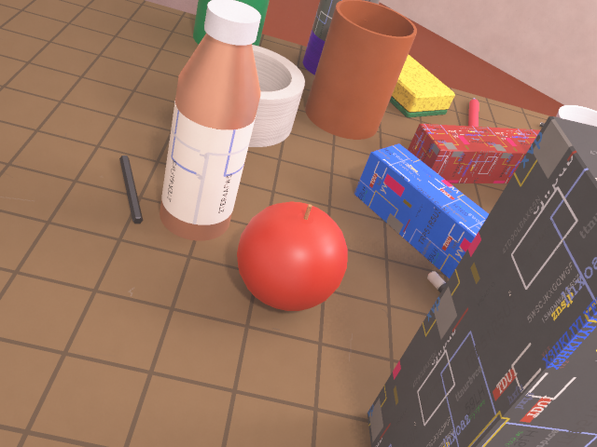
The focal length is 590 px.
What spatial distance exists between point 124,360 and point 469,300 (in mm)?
189

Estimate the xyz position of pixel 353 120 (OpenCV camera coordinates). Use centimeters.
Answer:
(5.1, -9.6, 55.0)

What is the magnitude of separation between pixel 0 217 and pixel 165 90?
0.707 ft

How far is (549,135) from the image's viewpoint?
0.21m

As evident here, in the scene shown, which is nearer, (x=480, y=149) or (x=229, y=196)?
(x=229, y=196)

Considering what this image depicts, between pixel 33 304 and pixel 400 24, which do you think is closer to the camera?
pixel 33 304

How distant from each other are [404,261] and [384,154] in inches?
3.46

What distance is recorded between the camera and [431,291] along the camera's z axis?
43.1cm

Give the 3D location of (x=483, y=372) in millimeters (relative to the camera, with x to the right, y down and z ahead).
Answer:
(70, 56, 223)

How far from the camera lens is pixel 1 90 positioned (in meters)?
0.48

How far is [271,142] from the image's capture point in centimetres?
51.8

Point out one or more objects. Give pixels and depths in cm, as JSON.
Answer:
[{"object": "bottle", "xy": [212, 124], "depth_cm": 34.6}]

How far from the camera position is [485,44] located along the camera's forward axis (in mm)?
3082

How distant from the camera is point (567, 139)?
0.652 ft

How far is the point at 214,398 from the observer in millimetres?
320

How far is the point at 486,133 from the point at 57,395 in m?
0.44

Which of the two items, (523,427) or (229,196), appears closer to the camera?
(523,427)

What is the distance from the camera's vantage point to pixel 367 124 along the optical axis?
21.95 inches
